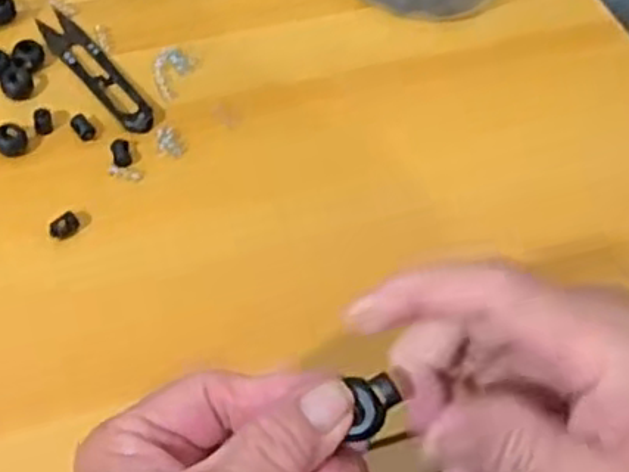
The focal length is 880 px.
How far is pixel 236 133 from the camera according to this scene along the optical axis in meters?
0.45

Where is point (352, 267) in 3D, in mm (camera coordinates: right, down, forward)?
(17, 15, 431)

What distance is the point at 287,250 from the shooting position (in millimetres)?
431

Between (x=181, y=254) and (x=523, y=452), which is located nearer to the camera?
(x=523, y=452)

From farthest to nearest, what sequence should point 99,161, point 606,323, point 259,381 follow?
point 99,161 → point 259,381 → point 606,323

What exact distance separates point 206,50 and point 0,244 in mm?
159

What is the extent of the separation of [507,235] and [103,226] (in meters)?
0.20

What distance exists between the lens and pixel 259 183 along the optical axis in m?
0.44

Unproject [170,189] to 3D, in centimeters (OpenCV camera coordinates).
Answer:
(-7.2, -2.3, 43.0)

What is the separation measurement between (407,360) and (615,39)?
34.4 cm

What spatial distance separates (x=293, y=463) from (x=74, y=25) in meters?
0.33

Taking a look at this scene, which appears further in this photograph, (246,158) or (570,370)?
(246,158)

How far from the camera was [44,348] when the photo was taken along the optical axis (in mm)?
380

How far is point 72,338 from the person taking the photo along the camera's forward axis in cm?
38.7

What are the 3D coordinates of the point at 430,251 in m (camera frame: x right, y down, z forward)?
(0.055, 0.007, 0.439)

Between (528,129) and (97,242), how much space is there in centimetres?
24.1

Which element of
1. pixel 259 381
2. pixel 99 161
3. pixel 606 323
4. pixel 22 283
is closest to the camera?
pixel 606 323

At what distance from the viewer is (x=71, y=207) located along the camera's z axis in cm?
41.1

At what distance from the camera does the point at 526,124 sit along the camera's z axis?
1.631ft

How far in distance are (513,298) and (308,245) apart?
7.98 inches

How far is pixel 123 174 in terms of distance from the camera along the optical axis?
427mm

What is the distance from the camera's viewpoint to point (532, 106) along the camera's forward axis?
502 millimetres
